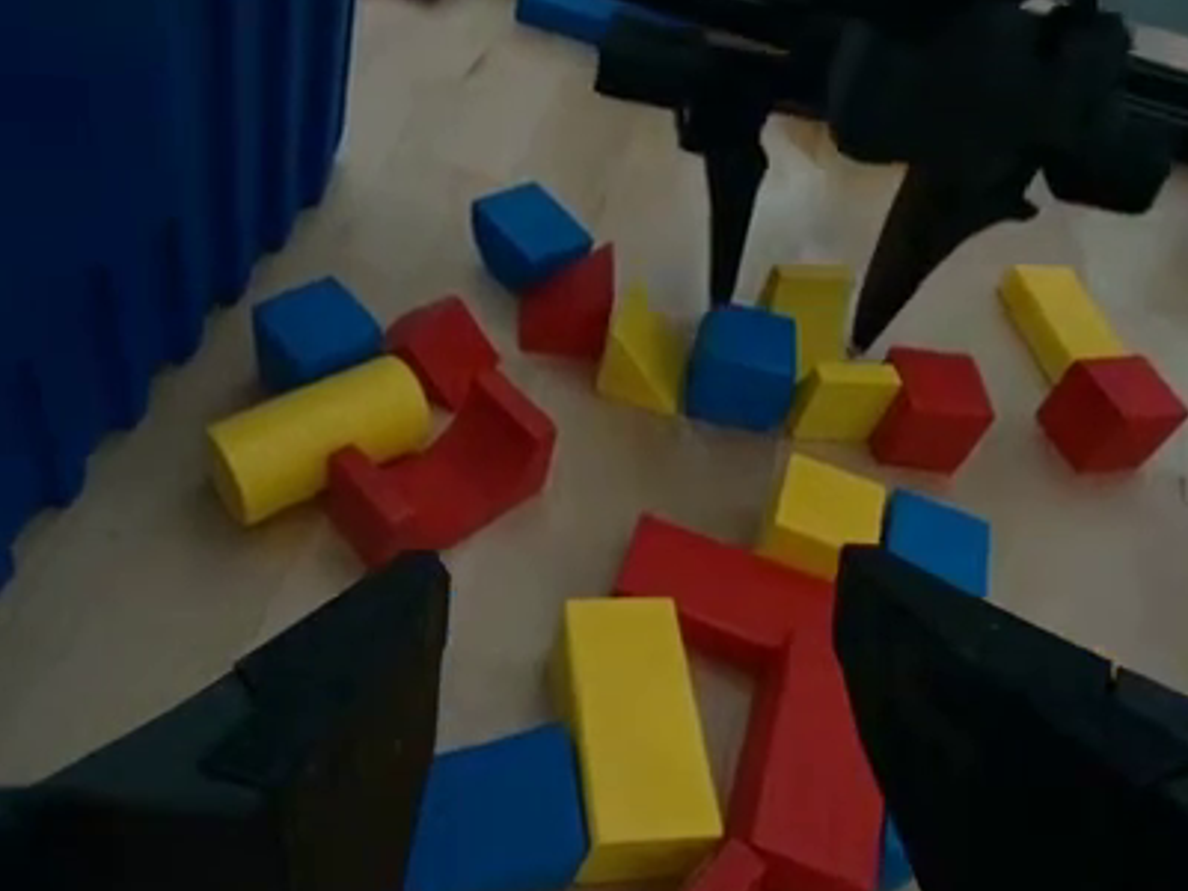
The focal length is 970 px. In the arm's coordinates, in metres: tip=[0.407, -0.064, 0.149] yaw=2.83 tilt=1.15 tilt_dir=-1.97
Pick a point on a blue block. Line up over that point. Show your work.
Blue block: at (503, 815)
Spot straight below the gripper: below the picture
Offset right in the picture ~ 0.002 m
Offset up in the picture ~ 0.029 m
Picture right, in the arm's axes = (cos(yaw), sin(yaw)) = (cos(2.83), sin(2.83)) = (-0.952, 0.307)
Picture up, in the arm's axes = (-sin(yaw), cos(yaw)) = (-0.307, -0.952)
Move = offset right * picture right + offset up * picture up = 0.002 * (-0.952, 0.307) + 0.029 * (-0.307, -0.952) = (-0.011, -0.027) m
Goal = tip + move = (0.407, -0.064) + (-0.011, -0.027) = (0.396, -0.091) m
Length of the move = sqrt((-0.011)**2 + (-0.027)**2) = 0.029 m
Lined up to begin with (within 0.02 m)? 0.029 >= 0.02, so no
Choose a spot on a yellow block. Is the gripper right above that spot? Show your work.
Yellow block: at (622, 675)
Spot straight below the gripper: below the picture
Offset right in the picture ~ 0.028 m
Offset up in the picture ~ 0.060 m
Picture right, in the arm's axes = (cos(yaw), sin(yaw)) = (cos(2.83), sin(2.83)) = (-0.952, 0.307)
Picture up, in the arm's axes = (-sin(yaw), cos(yaw)) = (-0.307, -0.952)
Move = offset right * picture right + offset up * picture up = 0.028 * (-0.952, 0.307) + 0.060 * (-0.307, -0.952) = (-0.045, -0.049) m
Goal = tip + move = (0.407, -0.064) + (-0.045, -0.049) = (0.362, -0.113) m
Length of the move = sqrt((-0.045)**2 + (-0.049)**2) = 0.067 m
Lined up (within 0.02 m)? 0.067 >= 0.02, so no
